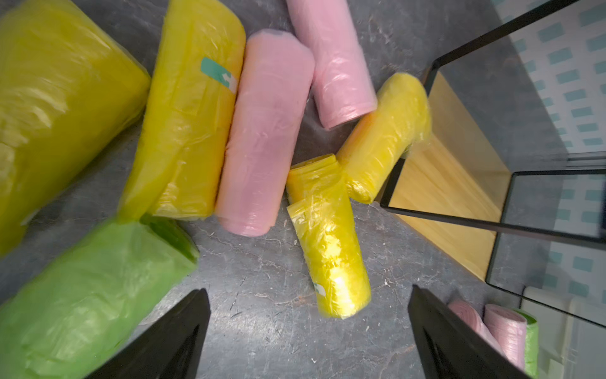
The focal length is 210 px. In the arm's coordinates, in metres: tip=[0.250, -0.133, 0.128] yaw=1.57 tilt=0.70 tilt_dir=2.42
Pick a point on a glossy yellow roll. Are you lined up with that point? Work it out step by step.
Glossy yellow roll: pixel (398, 124)
Spot straight below the gripper: (246, 248)
Error right in the picture ≈ 0.136 m
Error up in the picture ≈ 0.111 m
Picture right, in the arm's axes = (cos(yaw), sin(yaw)) = (cos(1.57), sin(1.57)) = (0.001, 1.000)
Picture up, in the arm's axes = (-sin(yaw), cos(yaw)) = (-1.000, 0.001)
Move = error right · picture right + error up · picture up = 0.136 · (0.001, 1.000) + 0.111 · (-1.000, 0.001) = (-0.111, 0.136) m
Goal = tip + move = (0.250, -0.133) + (-0.111, 0.136) = (0.139, 0.003) m
Length of the move = √((-0.111)² + 0.136²) = 0.176 m
Lined up (within 0.02 m)? 0.176 ≥ 0.02, so no
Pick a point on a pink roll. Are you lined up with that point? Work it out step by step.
Pink roll: pixel (276, 76)
Spot straight below the gripper: (246, 248)
Error right in the picture ≈ 0.009 m
Error up in the picture ≈ 0.127 m
Picture right, in the arm's axes = (cos(yaw), sin(yaw)) = (cos(1.57), sin(1.57)) = (0.001, 1.000)
Picture up, in the arm's axes = (-sin(yaw), cos(yaw)) = (-1.000, 0.001)
Move = error right · picture right + error up · picture up = 0.009 · (0.001, 1.000) + 0.127 · (-1.000, 0.001) = (-0.127, 0.009) m
Goal = tip + move = (0.250, -0.133) + (-0.127, 0.009) = (0.123, -0.124) m
Length of the move = √((-0.127)² + 0.009²) = 0.127 m
Lined up (within 0.02 m)? 0.127 ≥ 0.02, so no
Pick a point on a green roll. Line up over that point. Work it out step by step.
Green roll: pixel (74, 313)
Spot straight below the gripper: (246, 248)
Error right in the picture ≈ -0.095 m
Error up in the picture ≈ -0.008 m
Picture right, in the arm's axes = (cos(yaw), sin(yaw)) = (cos(1.57), sin(1.57)) = (0.001, 1.000)
Picture up, in the arm's axes = (-sin(yaw), cos(yaw)) = (-1.000, 0.001)
Move = error right · picture right + error up · picture up = -0.095 · (0.001, 1.000) + (-0.008) · (-1.000, 0.001) = (0.008, -0.095) m
Goal = tip + move = (0.250, -0.133) + (0.008, -0.095) = (0.258, -0.228) m
Length of the move = √(0.008² + (-0.095)²) = 0.095 m
Already lined up (within 0.02 m)? 0.095 ≥ 0.02, so no
